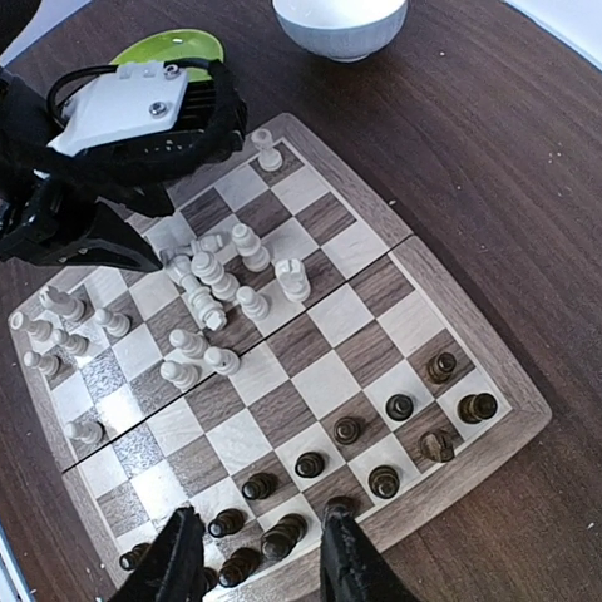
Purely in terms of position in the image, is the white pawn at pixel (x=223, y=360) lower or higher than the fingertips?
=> higher
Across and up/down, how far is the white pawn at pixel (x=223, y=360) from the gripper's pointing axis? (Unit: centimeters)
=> left by 1.9 centimeters and down by 4.4 centimeters
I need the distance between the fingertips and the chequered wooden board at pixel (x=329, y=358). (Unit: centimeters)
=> 15.8 centimeters
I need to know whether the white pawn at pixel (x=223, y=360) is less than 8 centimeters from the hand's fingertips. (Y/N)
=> N
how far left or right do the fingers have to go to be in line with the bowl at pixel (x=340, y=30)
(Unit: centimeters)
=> right by 6.5 centimeters
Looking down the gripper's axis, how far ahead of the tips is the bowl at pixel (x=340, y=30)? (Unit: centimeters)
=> 27.8 centimeters
